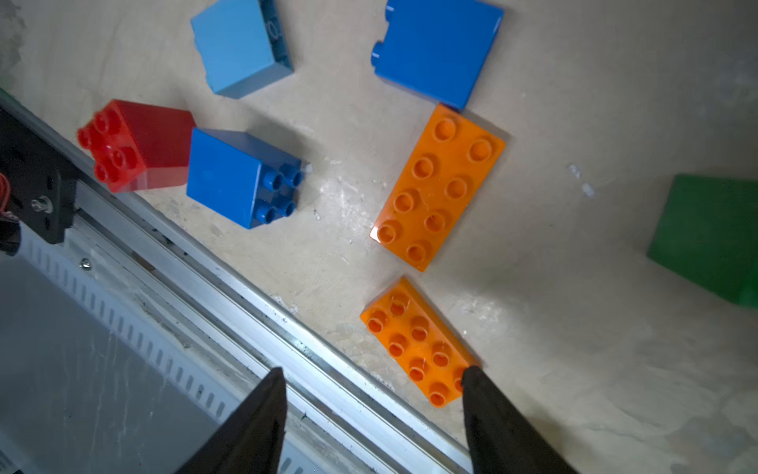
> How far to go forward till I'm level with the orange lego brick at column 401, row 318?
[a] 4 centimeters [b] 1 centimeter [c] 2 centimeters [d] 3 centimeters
[a]
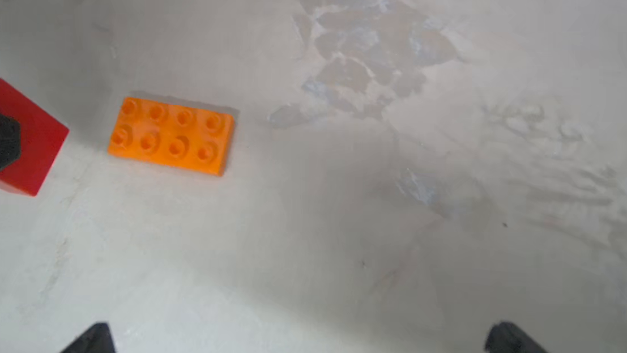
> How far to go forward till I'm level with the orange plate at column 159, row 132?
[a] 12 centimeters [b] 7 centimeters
[a]
